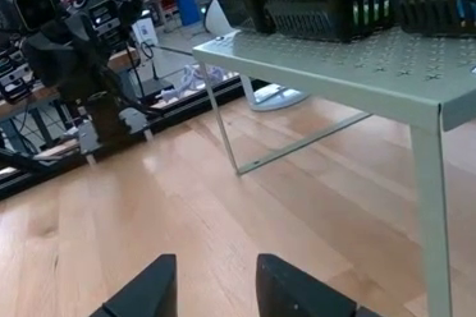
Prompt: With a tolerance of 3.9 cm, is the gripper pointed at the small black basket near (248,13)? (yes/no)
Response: no

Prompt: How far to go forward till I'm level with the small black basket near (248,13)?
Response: 295 mm

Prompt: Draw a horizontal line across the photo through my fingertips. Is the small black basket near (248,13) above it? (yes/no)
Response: yes

